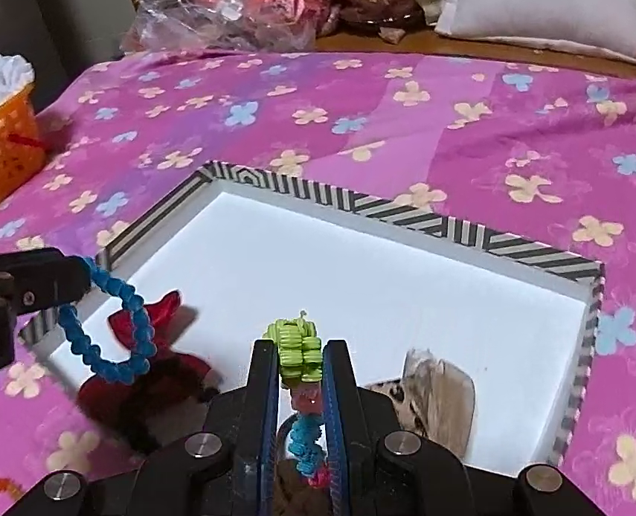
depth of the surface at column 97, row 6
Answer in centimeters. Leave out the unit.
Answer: 129.7
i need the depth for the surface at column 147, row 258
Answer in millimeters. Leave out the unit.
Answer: 360
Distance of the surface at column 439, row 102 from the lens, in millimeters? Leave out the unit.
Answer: 466
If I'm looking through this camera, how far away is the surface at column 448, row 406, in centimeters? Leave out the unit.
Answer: 19.9
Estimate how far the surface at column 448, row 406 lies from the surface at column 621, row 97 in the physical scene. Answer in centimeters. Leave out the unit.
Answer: 43.1
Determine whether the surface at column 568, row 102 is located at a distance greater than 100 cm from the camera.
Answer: No.
